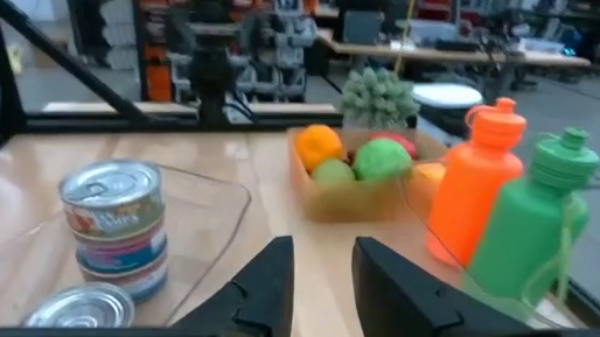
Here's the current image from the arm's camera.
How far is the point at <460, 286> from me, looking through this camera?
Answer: 1.4 feet from the camera.
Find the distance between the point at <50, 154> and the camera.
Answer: The depth is 2.0 feet.
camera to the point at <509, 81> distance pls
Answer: Maybe 9.1 feet.
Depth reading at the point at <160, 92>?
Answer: It's 9.0 feet away.
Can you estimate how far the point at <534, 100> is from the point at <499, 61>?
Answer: That's roughly 7.5 feet.
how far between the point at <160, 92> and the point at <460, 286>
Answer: Best guess: 8.9 feet.
